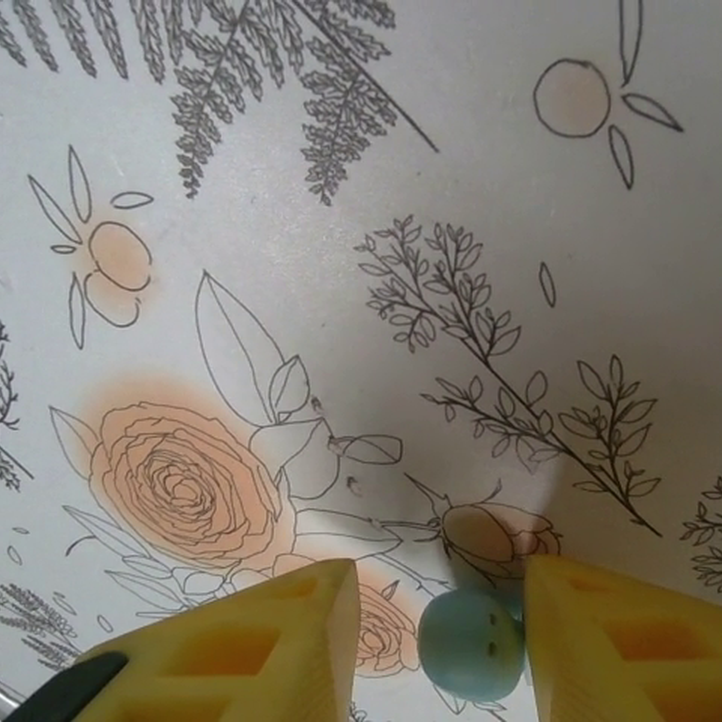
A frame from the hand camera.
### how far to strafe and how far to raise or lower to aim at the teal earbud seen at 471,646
right 0.5 centimeters / down 0.7 centimeters

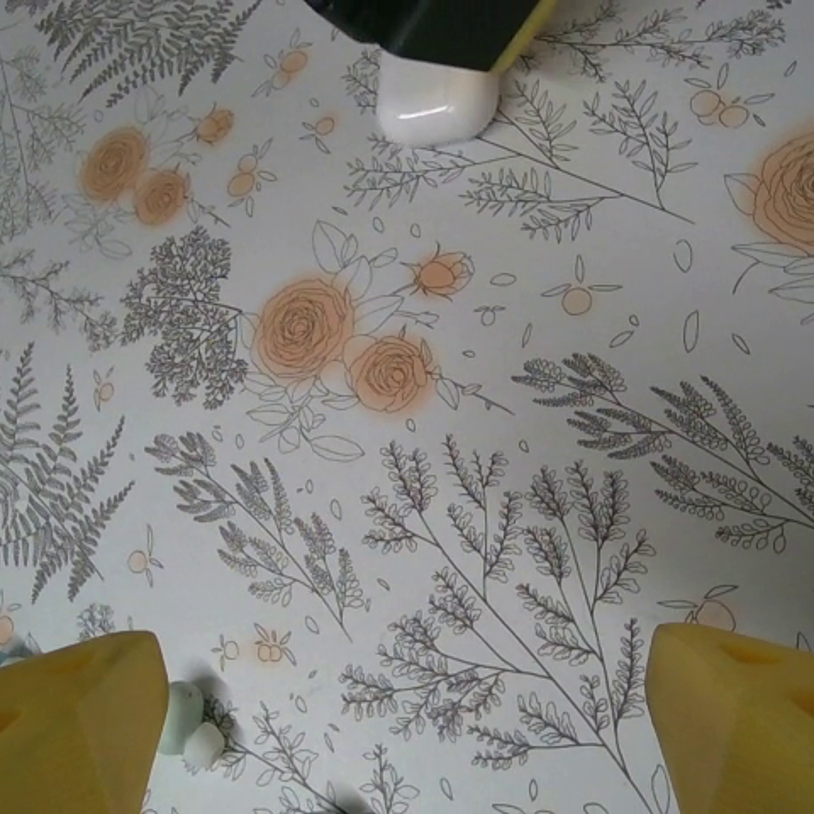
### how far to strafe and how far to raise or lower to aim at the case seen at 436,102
right 1.3 centimeters / up 7.0 centimeters

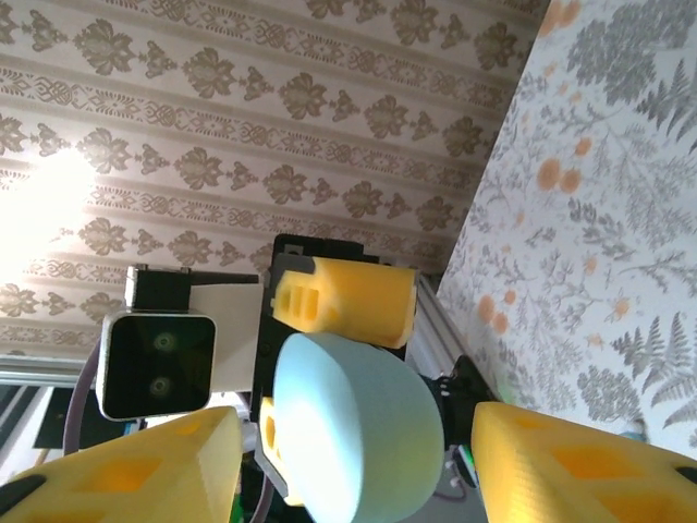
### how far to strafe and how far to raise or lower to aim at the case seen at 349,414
left 0.2 centimeters / up 0.1 centimeters

